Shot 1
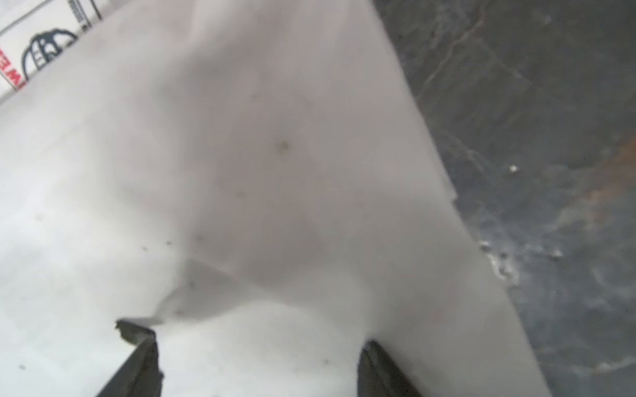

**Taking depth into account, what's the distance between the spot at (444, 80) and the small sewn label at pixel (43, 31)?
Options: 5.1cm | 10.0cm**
10.0cm

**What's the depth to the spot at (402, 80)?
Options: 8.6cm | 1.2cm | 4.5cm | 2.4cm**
8.6cm

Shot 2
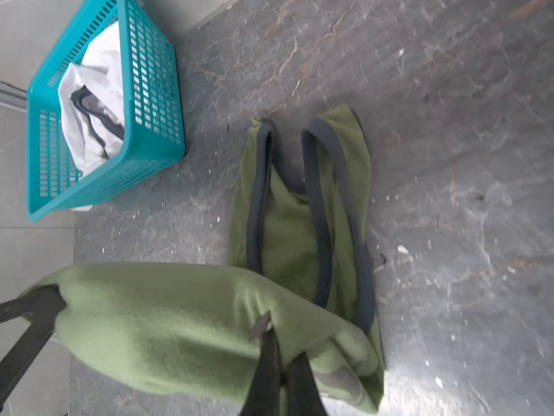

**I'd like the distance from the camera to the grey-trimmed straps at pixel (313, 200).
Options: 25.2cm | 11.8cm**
25.2cm

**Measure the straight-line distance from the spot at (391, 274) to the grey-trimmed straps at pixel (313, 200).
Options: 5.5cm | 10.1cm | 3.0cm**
10.1cm

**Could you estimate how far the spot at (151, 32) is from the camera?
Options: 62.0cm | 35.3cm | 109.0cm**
35.3cm

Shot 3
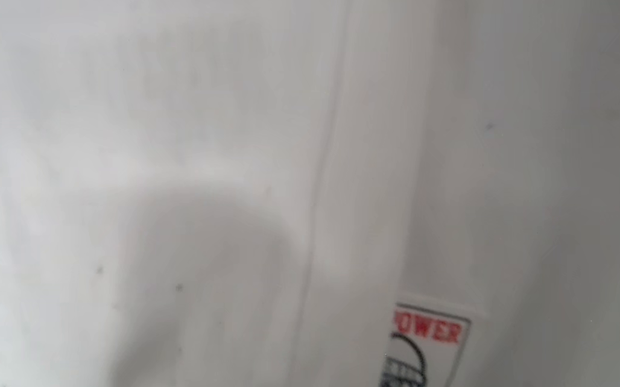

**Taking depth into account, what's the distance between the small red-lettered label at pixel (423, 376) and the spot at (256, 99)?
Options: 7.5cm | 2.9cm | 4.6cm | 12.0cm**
7.5cm

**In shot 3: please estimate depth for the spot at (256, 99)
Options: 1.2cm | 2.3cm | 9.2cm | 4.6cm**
9.2cm

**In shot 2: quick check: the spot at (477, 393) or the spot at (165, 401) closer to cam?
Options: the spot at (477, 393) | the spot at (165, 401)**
the spot at (477, 393)

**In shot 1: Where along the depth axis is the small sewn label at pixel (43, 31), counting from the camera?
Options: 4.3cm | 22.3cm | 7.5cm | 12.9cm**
7.5cm

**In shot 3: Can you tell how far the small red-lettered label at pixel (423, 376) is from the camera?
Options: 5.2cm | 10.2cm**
10.2cm

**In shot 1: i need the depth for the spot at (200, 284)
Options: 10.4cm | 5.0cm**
10.4cm

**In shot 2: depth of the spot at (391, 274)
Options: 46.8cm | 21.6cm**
21.6cm

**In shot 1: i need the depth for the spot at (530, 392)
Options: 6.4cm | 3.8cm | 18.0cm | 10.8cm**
10.8cm

